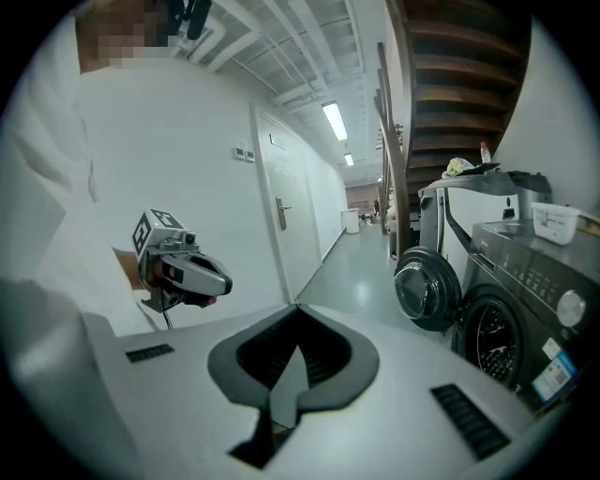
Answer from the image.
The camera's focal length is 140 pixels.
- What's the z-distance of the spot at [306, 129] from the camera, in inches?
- Roughly 90.1 in.
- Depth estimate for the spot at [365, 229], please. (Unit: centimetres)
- Looks like 452.4 cm.
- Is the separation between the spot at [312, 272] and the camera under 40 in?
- Nope.
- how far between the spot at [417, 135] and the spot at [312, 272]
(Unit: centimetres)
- Around 212.7 cm, point to point.
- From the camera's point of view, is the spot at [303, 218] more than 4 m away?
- Nope.
